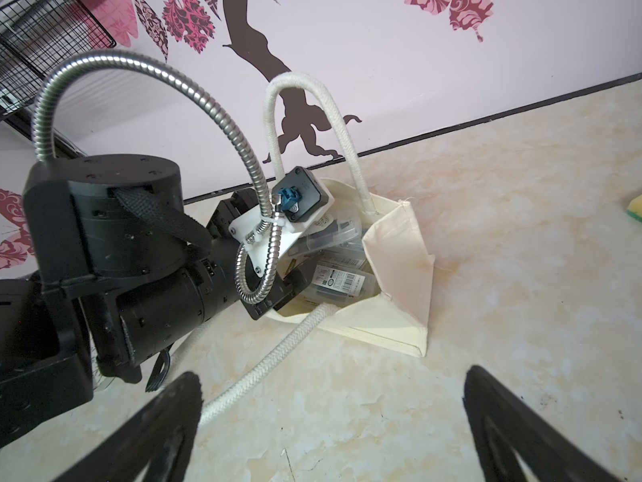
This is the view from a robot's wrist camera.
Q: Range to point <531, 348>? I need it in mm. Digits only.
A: 272
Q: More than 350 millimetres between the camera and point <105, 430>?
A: Yep
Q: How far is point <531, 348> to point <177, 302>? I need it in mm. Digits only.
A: 334
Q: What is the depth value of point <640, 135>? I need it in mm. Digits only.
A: 338
